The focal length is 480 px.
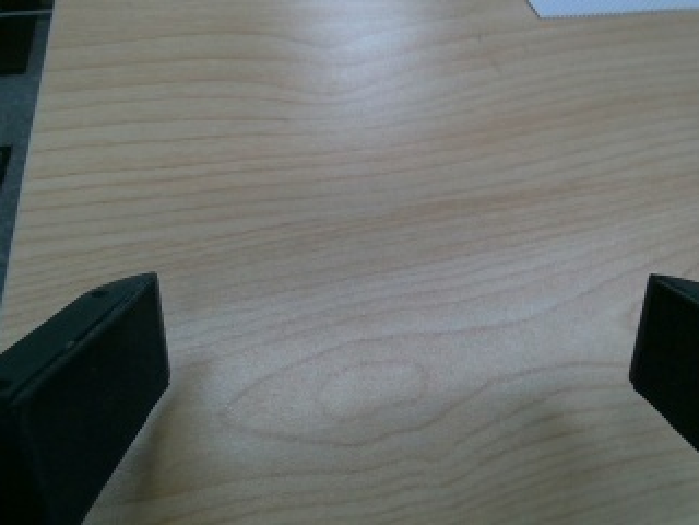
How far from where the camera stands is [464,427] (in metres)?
0.10

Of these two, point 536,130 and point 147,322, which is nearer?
point 147,322

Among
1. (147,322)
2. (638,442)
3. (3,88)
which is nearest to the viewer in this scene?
(147,322)

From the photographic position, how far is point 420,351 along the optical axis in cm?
10.9

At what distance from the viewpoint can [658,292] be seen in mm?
82

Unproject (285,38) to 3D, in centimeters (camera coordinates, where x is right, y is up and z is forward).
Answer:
(-2.2, 7.8, 16.5)

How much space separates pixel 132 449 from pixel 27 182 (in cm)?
7.9

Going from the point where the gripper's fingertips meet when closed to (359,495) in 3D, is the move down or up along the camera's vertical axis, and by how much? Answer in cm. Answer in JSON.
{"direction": "down", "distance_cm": 3.8}

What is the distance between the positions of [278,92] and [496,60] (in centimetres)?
7.9

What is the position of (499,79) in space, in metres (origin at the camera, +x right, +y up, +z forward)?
(0.051, 0.062, 0.161)

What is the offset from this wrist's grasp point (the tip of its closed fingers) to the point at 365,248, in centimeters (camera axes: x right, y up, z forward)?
(-0.7, 1.1, 0.9)

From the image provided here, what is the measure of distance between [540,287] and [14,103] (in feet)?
3.97

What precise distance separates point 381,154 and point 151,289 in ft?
0.26

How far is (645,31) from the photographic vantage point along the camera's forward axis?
0.18m

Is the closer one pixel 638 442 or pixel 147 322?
pixel 147 322

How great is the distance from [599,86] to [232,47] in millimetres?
127

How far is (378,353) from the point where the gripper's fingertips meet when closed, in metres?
0.01

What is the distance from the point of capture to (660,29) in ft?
0.61

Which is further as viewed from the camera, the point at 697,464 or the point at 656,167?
the point at 656,167

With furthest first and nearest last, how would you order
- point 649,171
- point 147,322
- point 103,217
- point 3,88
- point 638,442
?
1. point 3,88
2. point 649,171
3. point 103,217
4. point 638,442
5. point 147,322

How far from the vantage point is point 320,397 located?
0.335 feet

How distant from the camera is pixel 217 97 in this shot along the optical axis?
5.78 inches

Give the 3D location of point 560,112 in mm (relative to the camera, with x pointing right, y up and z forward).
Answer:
(69, 49, 154)

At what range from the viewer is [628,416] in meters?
0.10

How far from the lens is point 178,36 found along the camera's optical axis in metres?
0.16

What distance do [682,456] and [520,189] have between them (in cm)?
7.6

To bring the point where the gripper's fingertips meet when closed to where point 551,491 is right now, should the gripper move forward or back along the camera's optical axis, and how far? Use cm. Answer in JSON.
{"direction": "back", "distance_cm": 1.8}
